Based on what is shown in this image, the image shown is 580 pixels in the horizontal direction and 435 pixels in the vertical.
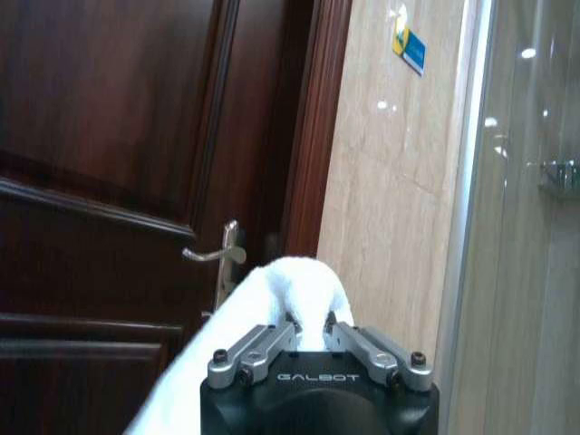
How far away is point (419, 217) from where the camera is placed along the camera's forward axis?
2.459 ft

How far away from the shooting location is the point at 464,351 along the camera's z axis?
0.774 m

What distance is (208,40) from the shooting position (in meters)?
0.546

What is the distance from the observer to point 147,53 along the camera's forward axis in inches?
19.33

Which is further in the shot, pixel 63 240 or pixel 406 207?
pixel 406 207

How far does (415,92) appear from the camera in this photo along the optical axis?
2.393ft

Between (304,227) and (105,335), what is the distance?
0.351 m

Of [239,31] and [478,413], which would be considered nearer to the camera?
[239,31]

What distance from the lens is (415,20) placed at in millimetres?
721

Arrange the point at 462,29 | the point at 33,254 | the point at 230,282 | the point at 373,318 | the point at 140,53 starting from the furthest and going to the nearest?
1. the point at 462,29
2. the point at 373,318
3. the point at 230,282
4. the point at 140,53
5. the point at 33,254

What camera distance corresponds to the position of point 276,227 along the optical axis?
55.3 centimetres

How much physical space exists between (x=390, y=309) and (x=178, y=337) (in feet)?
1.520

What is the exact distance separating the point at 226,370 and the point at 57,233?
44.7cm

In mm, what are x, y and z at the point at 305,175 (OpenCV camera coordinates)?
(21, -61, 540)

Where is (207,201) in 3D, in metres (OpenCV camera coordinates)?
(-0.161, -0.026, 0.553)

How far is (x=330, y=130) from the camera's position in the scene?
0.562m

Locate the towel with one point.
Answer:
[272,304]

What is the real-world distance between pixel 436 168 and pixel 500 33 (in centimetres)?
39.4
